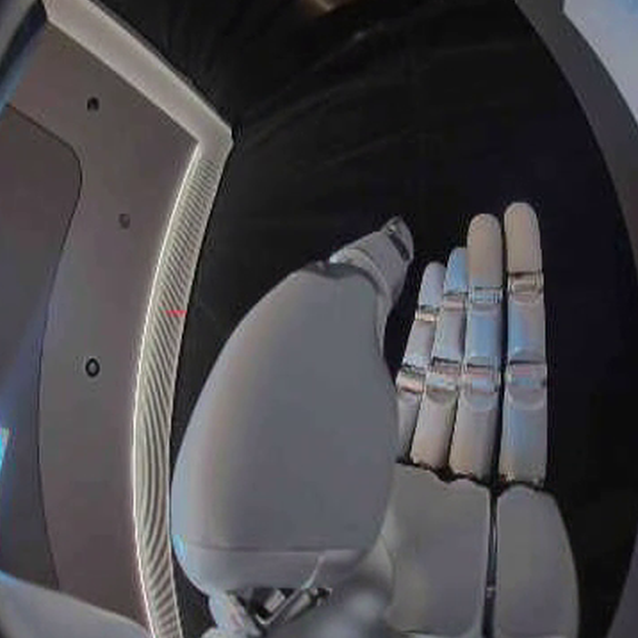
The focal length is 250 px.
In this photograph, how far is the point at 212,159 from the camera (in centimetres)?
145.1

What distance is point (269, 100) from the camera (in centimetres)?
140.5

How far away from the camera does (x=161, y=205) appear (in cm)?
122.3

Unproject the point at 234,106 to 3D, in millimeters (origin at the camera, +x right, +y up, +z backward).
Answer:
(-655, 1213, -1462)

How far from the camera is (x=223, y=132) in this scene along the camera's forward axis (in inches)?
59.32

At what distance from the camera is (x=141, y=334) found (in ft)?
3.670

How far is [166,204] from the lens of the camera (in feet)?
4.119

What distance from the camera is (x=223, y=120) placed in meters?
1.514

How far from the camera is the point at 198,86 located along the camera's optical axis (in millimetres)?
1327

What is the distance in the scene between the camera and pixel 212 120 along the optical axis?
1443 millimetres
